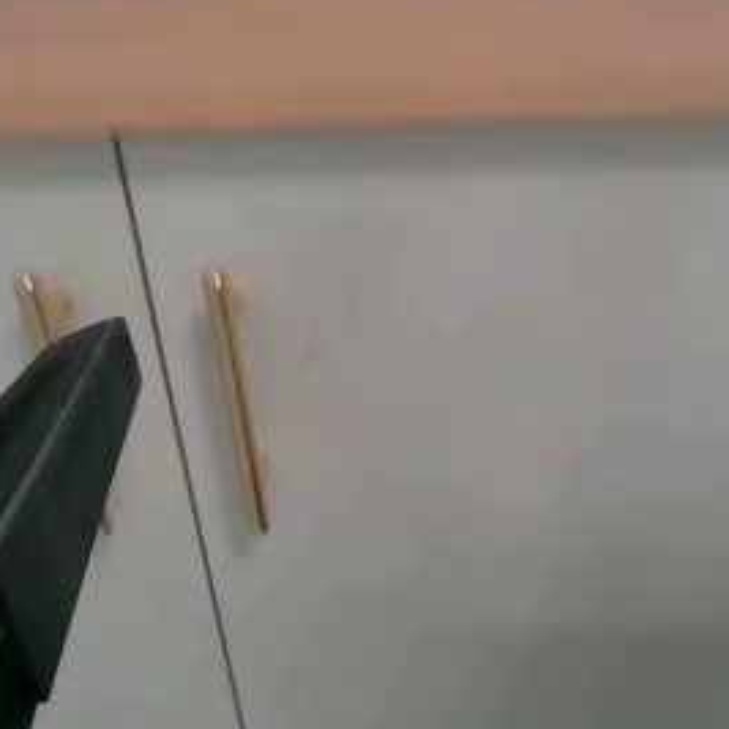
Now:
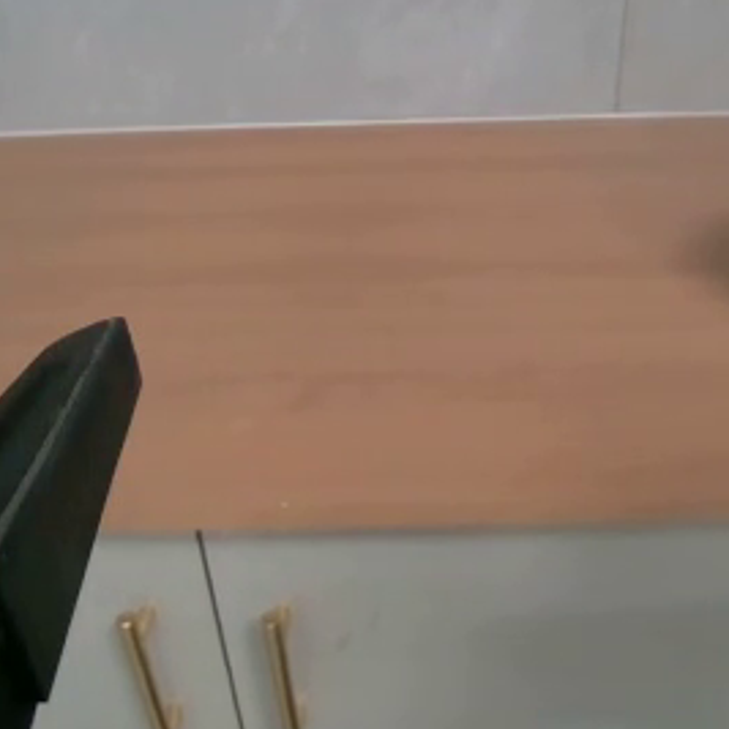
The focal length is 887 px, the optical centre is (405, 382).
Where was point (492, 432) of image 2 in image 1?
[502, 37]
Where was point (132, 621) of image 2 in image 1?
[35, 282]
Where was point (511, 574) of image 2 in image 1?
[529, 203]
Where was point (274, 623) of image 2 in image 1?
[218, 293]
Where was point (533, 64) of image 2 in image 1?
out of view
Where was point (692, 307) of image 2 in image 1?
out of view
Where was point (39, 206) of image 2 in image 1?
out of view
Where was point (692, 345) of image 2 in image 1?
out of view
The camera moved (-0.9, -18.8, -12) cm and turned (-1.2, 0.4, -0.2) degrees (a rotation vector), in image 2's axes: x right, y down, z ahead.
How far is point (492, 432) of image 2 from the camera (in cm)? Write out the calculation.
In image 1: (502, 37)
Lens distortion: small
Without the rotation = (502, 37) rotated by (1.2, -0.4, 0.2) degrees = (498, 16)
Shift in y = 16 - 432 = -416 px
Pixels from centre = 16 - 382 = -366 px
Depth = (focal length * move down - pixels from centre * move ahead) / shift = (887 * (-18.8) - (-366) * (-12)) / (-416) = (-16675.6 - 4392) / (-416) = -21067.6 / (-416) = 50.6 cm
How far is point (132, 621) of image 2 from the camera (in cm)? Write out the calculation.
In image 1: (35, 282)
Lens distortion: small
Without the rotation = (35, 282) rotated by (1.2, -0.4, 0.2) degrees = (27, 262)
Shift in y = 262 - 621 = -359 px
Pixels from centre = 262 - 382 = -120 px
Depth = (focal length * move down - pixels from centre * move ahead) / shift = (887 * (-18.8) - (-120) * (-12)) / (-359) = (-16675.6 - 1440) / (-359) = -18115.6 / (-359) = 50.5 cm
